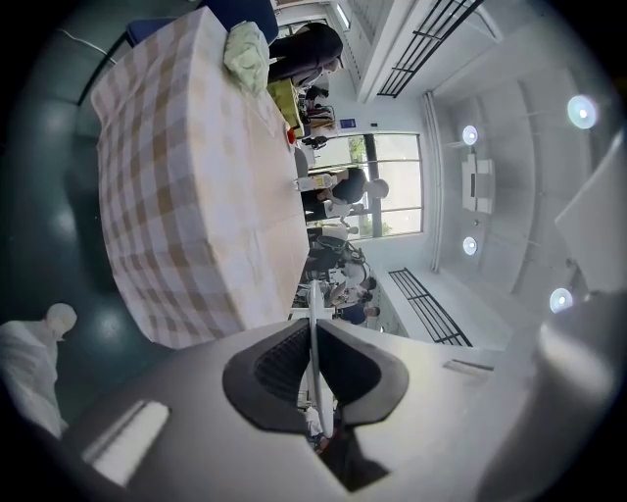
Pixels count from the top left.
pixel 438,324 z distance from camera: 112.3 inches
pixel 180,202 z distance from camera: 5.2 inches
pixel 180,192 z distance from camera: 5.1 inches
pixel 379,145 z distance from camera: 151.2 inches
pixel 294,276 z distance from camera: 19.1 inches
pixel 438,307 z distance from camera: 128.3 inches
